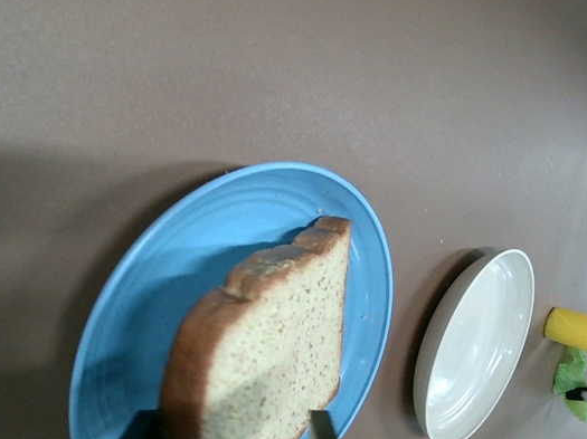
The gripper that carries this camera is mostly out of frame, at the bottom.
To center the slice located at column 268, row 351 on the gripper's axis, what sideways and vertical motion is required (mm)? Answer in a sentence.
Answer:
To center the slice located at column 268, row 351 on the tool axis, the gripper moves 14 millimetres right and 27 millimetres up.
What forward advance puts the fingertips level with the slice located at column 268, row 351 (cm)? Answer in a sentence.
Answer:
In the gripper's forward direction, the gap from the tips to the slice located at column 268, row 351 measures 1.5 centimetres.
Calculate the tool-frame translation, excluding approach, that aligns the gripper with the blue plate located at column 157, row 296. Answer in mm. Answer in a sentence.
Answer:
The in-plane displacement from the gripper axis to the blue plate located at column 157, row 296 amounts to 35 millimetres left and 47 millimetres up.
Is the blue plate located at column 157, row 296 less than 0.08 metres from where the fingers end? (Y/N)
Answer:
Y
